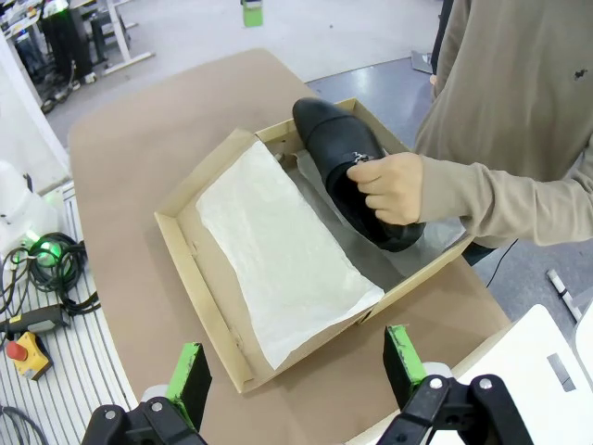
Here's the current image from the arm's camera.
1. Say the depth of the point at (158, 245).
Roughly 56.4 cm from the viewpoint.
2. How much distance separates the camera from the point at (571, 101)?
The camera is 31.4 cm from the point at (571, 101).
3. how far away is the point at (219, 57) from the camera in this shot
250.8 cm from the camera.
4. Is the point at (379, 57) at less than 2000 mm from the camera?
nope
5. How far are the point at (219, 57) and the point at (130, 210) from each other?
About 239.9 cm.
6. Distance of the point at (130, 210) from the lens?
I'd estimate 59.8 cm.
